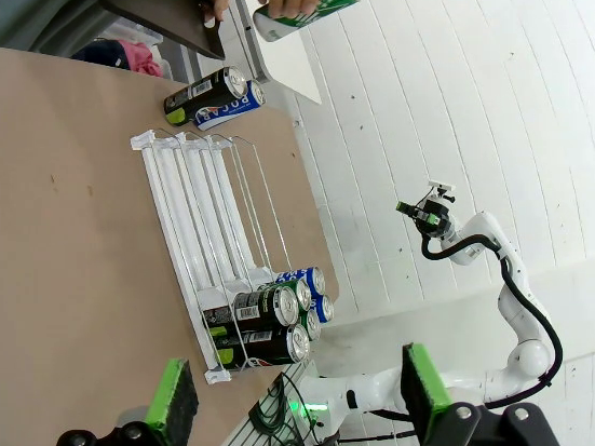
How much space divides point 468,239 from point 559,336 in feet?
4.646

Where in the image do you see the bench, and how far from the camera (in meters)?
[63,224], 0.389 meters

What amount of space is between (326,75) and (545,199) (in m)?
1.349

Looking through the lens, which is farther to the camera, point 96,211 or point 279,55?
point 279,55

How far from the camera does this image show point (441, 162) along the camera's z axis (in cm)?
192.5

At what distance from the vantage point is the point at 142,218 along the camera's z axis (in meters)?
0.510

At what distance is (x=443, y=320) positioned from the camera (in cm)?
200.1

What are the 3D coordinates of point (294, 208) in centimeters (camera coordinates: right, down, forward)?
(-0.9, -3.6, 101.3)

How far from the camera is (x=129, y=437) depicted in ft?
0.298

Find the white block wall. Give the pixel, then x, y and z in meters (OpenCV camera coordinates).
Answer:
(483, 105), at (0.949, -0.614, 1.803)

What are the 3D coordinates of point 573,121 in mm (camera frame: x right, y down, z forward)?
(1440, -548, 1648)

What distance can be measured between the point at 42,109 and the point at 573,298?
7.684 feet

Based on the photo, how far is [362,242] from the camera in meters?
2.131

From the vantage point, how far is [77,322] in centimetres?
37.3

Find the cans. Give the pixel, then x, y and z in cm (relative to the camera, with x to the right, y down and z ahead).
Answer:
[268, 315], at (-3.9, 12.2, 50.7)

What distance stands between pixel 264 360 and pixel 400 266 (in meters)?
1.662

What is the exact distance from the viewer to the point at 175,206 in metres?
0.573

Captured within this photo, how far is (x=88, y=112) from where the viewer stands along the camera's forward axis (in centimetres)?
45.2

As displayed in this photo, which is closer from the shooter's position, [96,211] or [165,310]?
[96,211]

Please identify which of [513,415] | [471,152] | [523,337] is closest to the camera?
[513,415]
